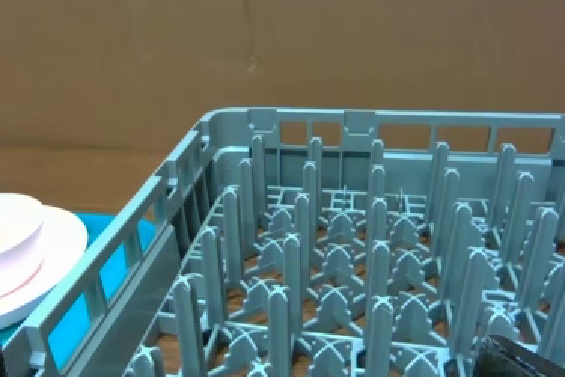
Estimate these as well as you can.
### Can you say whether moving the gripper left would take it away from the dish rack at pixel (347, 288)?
yes

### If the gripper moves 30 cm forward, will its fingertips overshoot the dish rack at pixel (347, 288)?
yes

